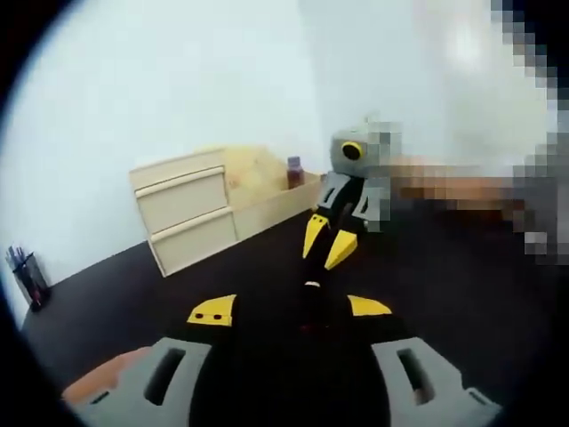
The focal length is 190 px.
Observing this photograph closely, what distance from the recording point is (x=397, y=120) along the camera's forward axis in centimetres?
53.6

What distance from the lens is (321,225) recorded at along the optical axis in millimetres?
220

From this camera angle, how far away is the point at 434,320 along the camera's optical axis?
0.099 metres

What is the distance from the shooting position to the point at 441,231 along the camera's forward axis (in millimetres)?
218

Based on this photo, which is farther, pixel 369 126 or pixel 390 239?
pixel 390 239

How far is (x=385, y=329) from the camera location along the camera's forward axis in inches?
2.48

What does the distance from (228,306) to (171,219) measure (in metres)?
0.171

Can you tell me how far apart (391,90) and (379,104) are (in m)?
0.080

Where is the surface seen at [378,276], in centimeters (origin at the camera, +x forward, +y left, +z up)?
(17.1, -9.2, -6.4)

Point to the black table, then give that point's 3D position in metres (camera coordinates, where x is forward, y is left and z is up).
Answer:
(134, 285), at (0.188, 0.221, -0.102)

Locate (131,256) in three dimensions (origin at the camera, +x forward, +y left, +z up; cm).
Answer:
(27.0, 31.3, -8.5)

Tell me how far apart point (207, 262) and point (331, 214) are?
17.8cm

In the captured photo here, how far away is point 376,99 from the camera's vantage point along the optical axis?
55.1 cm

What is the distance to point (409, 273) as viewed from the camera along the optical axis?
16.2cm

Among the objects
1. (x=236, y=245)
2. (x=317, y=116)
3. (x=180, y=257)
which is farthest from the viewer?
(x=317, y=116)

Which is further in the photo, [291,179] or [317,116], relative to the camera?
[317,116]

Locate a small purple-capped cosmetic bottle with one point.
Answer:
[295, 173]

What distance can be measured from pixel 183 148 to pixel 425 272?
0.500 m

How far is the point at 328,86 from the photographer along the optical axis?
64.8 cm
